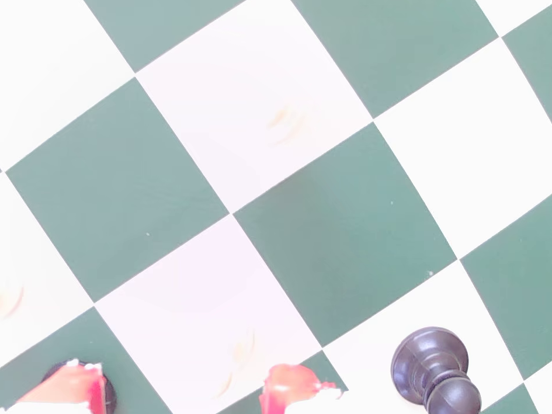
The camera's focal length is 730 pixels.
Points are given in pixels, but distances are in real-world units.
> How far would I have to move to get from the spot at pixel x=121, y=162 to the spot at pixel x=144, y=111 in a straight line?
Approx. 0.012 metres.
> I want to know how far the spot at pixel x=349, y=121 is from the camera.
Approx. 0.154 metres.
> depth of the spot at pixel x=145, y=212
Approx. 0.155 metres.
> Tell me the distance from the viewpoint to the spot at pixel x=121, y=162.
Approx. 0.154 metres.
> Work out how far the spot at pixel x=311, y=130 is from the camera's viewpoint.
Approx. 0.154 metres.
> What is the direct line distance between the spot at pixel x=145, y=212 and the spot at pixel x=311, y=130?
Approx. 0.040 metres.
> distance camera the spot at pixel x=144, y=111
Approx. 0.153 metres.
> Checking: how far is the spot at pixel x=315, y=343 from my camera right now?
Approx. 0.160 metres.
